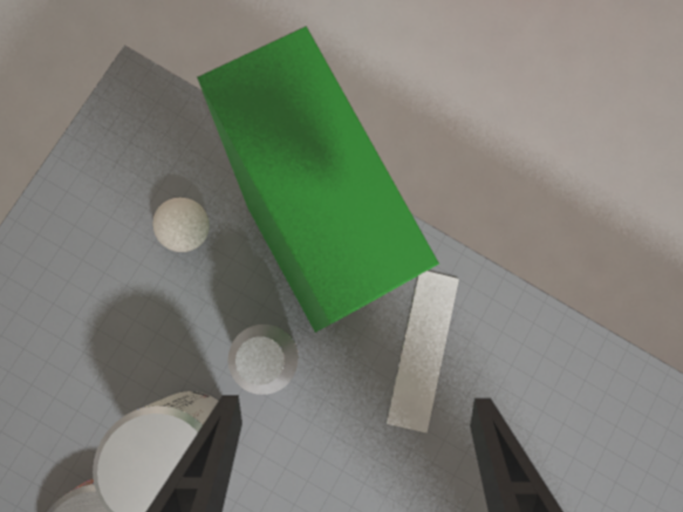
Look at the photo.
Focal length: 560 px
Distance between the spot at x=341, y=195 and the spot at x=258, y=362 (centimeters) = 15
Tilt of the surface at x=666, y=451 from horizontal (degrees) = 0
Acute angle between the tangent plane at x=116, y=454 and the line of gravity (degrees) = 90
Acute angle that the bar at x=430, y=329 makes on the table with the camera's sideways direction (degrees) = 77
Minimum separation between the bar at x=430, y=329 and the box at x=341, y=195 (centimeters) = 3
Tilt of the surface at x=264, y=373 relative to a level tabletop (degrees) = 0
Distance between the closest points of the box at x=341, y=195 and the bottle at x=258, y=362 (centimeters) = 2
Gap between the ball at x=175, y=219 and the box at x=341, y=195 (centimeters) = 3
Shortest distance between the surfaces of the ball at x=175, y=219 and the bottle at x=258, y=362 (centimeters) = 8
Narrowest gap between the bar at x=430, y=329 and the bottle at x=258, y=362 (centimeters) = 8
